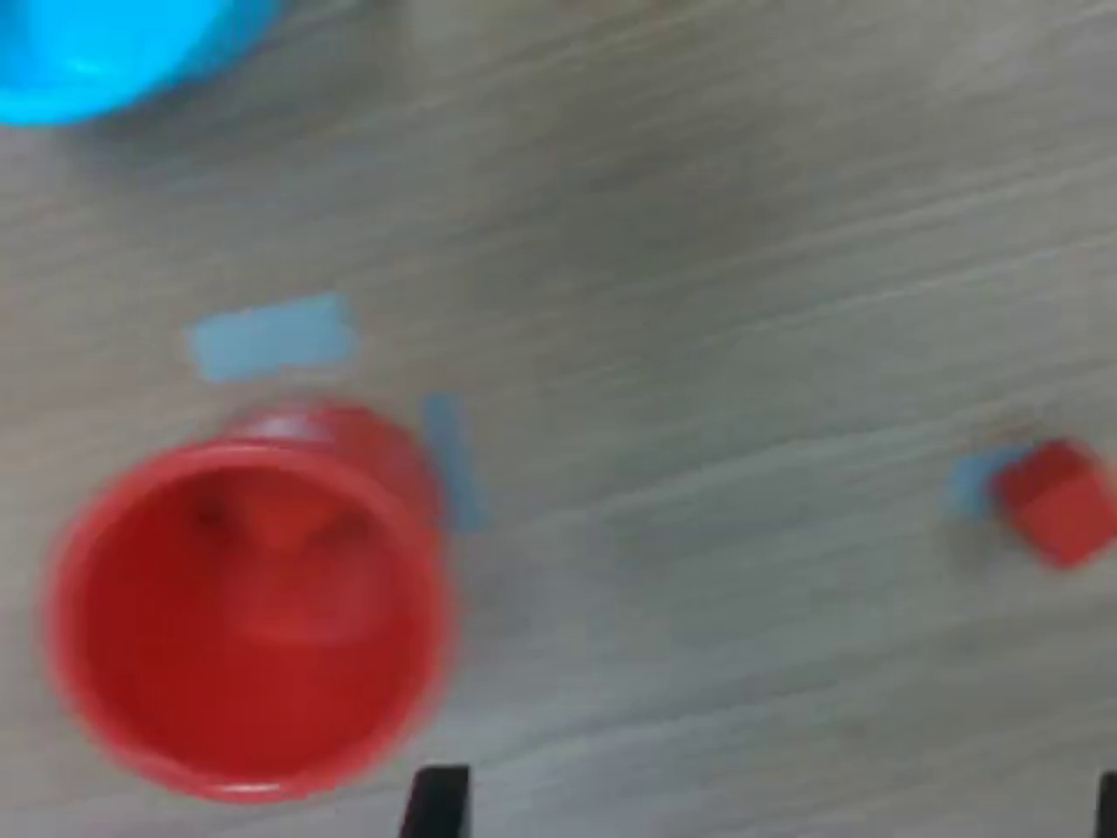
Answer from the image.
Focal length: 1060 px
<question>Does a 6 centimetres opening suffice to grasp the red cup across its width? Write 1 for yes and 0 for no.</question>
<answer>0</answer>
